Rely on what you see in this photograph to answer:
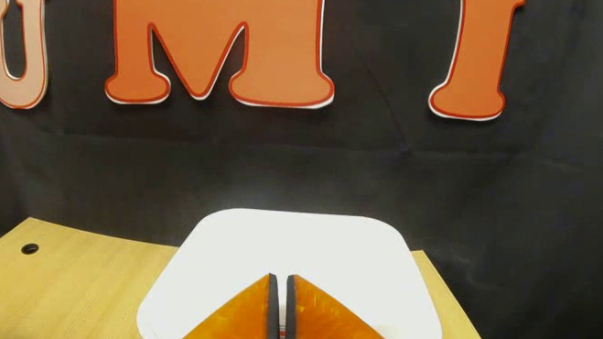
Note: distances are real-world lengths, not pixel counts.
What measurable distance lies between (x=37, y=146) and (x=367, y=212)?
0.671 meters

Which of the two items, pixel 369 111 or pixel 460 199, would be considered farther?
pixel 460 199

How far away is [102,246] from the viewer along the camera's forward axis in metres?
0.523

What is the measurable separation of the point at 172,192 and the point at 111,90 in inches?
8.83

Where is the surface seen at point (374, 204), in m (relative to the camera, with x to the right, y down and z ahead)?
(0.127, 0.070, 0.496)

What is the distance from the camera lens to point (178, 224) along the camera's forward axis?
20.73 inches

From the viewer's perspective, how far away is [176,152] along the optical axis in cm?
42.8

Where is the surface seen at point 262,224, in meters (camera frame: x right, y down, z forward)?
(-0.037, 0.060, 0.279)

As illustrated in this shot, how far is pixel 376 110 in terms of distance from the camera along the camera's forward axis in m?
0.393

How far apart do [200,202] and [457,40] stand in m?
0.500

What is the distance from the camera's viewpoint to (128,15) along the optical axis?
292 millimetres

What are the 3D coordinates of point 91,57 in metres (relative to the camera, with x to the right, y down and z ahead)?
(-0.309, -0.186, 0.325)

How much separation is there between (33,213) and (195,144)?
0.605m

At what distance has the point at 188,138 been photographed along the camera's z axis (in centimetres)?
41.3

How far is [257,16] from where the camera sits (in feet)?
1.014

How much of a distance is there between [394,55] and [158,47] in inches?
12.33

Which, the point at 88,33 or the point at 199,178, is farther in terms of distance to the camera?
the point at 199,178

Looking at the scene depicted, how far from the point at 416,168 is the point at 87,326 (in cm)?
61.7

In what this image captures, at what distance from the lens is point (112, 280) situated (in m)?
0.434

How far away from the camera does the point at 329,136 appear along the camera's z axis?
0.416 metres

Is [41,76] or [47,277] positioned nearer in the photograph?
[41,76]
